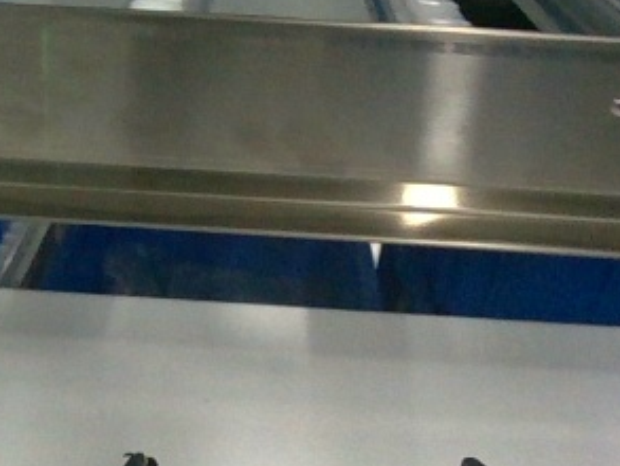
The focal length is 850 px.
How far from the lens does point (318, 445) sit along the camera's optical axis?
1.321 feet

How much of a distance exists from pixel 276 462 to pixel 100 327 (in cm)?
12.8

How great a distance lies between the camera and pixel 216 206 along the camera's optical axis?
1.267 feet

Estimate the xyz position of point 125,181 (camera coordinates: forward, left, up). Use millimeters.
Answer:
(377, 83, 23)

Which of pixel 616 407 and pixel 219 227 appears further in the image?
pixel 616 407

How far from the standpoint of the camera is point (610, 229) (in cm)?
40.1

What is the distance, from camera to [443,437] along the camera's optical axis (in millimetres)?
416

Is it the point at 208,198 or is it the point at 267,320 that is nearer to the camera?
the point at 208,198

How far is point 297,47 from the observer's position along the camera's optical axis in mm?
342

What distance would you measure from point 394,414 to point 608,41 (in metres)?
0.196

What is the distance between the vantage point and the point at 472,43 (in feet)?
1.135

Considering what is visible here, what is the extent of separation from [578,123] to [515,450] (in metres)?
0.158

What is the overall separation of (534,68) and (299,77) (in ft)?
0.306

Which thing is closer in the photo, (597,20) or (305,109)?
(305,109)

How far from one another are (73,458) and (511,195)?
0.233 metres

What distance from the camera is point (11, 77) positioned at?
0.345 meters

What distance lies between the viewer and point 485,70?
35.3 centimetres

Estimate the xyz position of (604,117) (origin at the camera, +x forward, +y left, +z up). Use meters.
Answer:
(0.368, -0.121, 0.047)

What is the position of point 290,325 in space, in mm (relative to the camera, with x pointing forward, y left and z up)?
(466, 11, -51)

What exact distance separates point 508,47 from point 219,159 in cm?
12.6

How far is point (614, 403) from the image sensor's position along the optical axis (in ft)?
1.464
